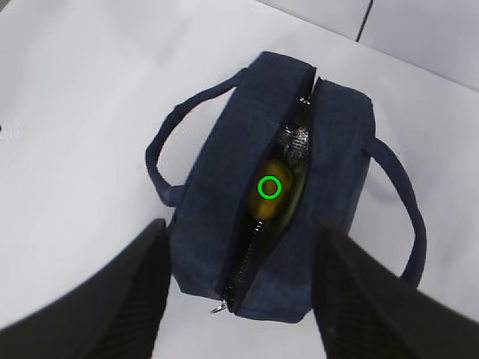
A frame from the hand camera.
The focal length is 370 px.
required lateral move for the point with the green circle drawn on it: right
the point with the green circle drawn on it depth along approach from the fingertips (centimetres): 23.3
